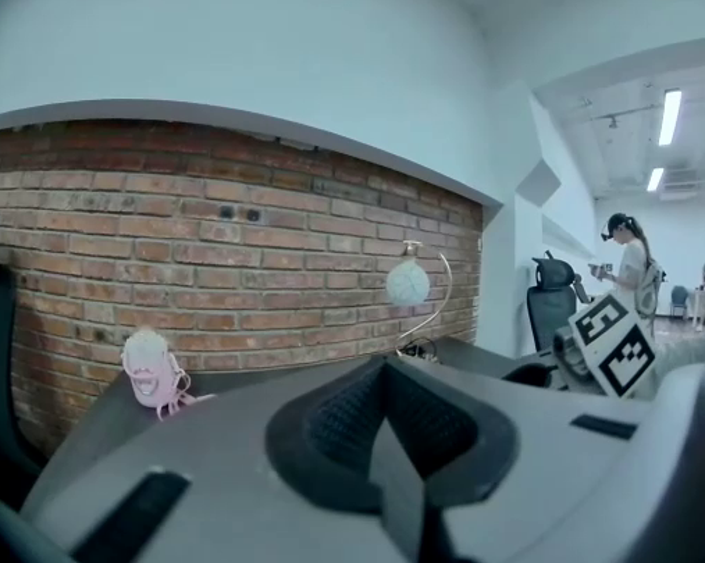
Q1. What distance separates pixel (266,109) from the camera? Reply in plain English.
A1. From the lens, pixel (266,109) is about 0.396 m away.

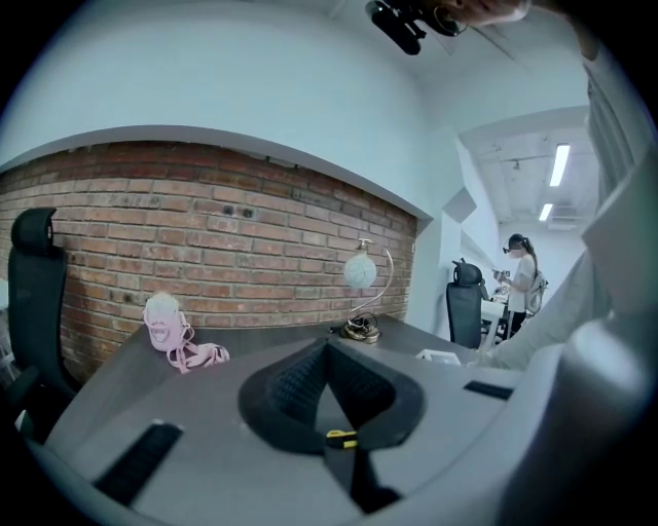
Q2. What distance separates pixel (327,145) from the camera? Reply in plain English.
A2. From the lens, pixel (327,145) is about 0.504 m away.

